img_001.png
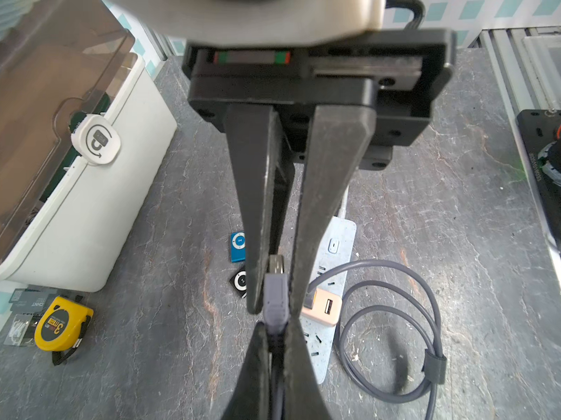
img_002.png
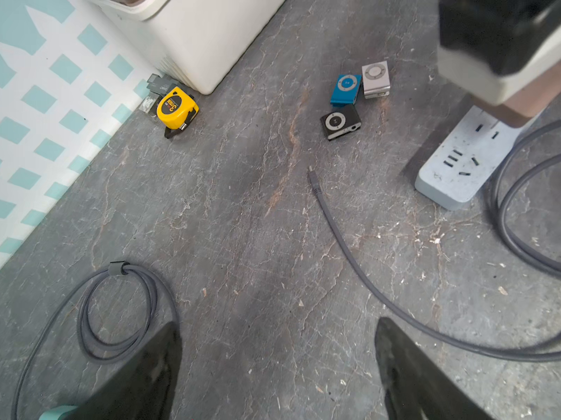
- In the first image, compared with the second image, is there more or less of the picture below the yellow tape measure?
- less
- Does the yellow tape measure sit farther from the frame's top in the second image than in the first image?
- no
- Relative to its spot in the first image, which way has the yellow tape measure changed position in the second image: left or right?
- right
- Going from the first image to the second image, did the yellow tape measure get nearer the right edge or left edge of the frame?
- right edge
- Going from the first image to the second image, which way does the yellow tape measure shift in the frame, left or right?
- right
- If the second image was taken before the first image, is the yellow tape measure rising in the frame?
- no
